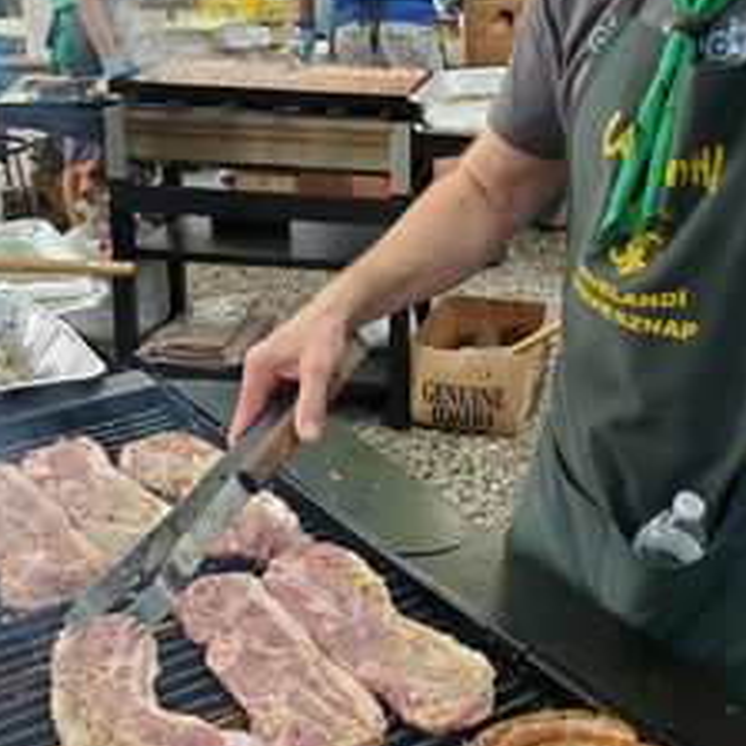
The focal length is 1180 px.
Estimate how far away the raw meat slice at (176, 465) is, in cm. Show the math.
Opposite edges: (128, 443), (193, 487)
True span ≈ 17.0 cm
Span in the image = √((193 - 128)² + (487 - 443)²) = 78 px
Depth = focal length · true span / span in the image = 1180 · 17.0 / 78 = 257.2 cm
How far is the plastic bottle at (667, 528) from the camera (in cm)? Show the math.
Opposite edges: (679, 491), (679, 566)
True span ≈ 12.2 cm
Span in the image = 566 - 491 = 75 px
Depth = focal length · true span / span in the image = 1180 · 12.2 / 75 = 191.9 cm
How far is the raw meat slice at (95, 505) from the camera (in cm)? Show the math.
Opposite edges: (31, 450), (137, 545)
True span ≈ 29.5 cm
Span in the image = √((137 - 31)² + (545 - 450)²) = 142 px
Depth = focal length · true span / span in the image = 1180 · 29.5 / 142 = 245.1 cm
